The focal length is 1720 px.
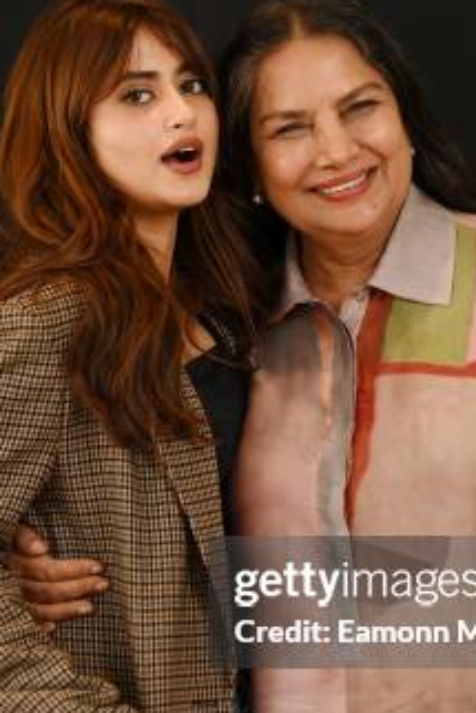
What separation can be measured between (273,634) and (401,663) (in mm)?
147

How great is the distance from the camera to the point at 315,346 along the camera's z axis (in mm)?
1907

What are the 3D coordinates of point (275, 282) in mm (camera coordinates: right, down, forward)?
(43, -84, 1961)

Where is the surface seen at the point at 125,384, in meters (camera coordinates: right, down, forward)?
(-0.11, 0.03, 1.72)

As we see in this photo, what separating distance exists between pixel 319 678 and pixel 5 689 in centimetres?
38

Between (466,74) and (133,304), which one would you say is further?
(466,74)

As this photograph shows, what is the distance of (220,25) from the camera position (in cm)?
214

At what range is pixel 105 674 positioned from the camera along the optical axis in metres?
1.78

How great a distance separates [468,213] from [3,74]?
2.09ft

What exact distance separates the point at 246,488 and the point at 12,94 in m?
0.49

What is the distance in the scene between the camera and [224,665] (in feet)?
5.95

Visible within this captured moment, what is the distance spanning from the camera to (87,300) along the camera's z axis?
173cm

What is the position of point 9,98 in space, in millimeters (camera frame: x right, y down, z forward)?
(-241, -272, 1838)

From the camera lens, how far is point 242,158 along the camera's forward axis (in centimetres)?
190

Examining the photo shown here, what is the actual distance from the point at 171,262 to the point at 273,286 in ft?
0.41

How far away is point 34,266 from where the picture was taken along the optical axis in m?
1.74

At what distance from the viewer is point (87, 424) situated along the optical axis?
1741mm

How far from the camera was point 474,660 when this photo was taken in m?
1.89

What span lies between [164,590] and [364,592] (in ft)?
0.82

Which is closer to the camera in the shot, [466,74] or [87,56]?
[87,56]
